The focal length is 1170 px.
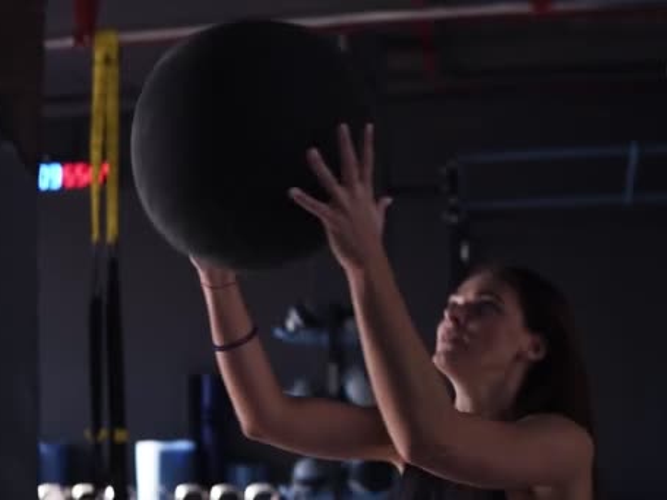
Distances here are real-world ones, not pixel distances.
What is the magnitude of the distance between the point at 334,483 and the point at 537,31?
2327 millimetres

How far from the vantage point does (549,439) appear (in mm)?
1459

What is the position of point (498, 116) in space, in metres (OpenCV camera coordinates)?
(0.86, -0.70, 6.09)

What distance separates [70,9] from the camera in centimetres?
450

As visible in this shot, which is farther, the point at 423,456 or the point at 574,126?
the point at 574,126

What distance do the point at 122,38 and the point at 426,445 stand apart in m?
2.48

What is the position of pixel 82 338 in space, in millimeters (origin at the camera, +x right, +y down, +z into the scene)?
(-1399, 494, 6586)

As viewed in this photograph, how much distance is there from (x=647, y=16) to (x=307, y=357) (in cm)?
246

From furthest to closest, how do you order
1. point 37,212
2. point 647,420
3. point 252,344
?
point 647,420 > point 252,344 > point 37,212

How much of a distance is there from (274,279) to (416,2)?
3.11 meters

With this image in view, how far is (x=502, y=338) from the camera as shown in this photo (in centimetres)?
159

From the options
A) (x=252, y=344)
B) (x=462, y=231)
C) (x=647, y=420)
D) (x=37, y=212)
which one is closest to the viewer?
(x=37, y=212)

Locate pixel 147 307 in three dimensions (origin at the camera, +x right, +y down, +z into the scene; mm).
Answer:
(-1016, 315, 6427)

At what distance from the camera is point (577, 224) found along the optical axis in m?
5.97

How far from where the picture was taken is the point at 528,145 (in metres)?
6.06

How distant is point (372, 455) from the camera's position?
1716mm

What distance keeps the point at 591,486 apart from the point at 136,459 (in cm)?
460

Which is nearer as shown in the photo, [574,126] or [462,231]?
[462,231]

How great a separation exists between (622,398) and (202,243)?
4.97 m

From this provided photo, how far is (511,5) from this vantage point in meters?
3.20

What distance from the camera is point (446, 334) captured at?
1.58m

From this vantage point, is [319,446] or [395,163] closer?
[319,446]

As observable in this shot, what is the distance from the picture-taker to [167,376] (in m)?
6.38
